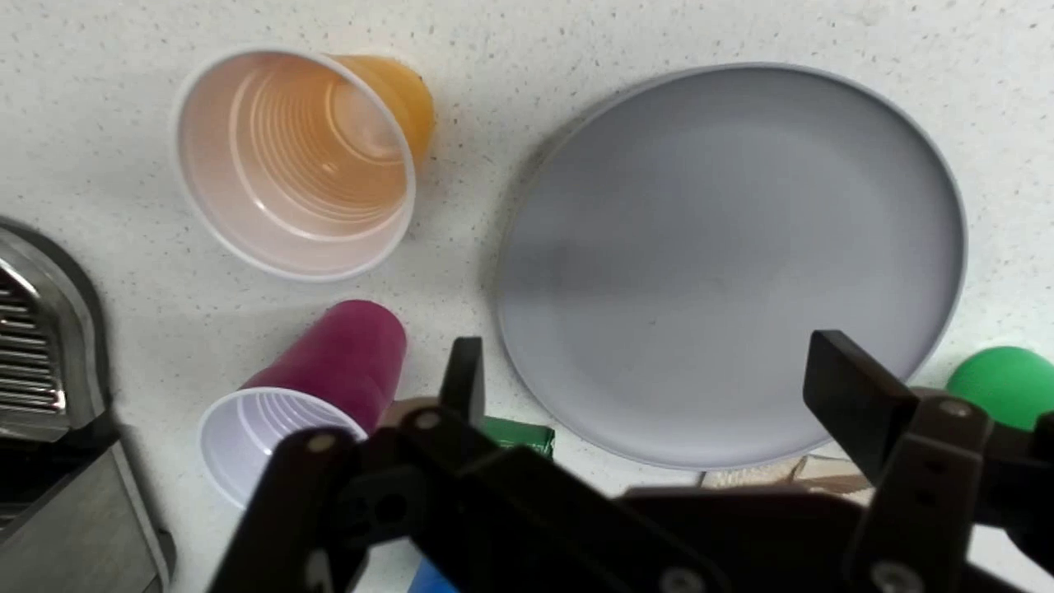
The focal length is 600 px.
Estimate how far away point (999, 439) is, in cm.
11.3
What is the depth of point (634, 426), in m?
0.409
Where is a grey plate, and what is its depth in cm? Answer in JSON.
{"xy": [725, 248], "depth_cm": 35.1}
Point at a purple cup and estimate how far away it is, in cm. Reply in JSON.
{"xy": [346, 355], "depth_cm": 31.6}
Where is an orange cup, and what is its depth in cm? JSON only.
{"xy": [305, 165], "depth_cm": 28.3}
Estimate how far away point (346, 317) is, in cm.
35.5
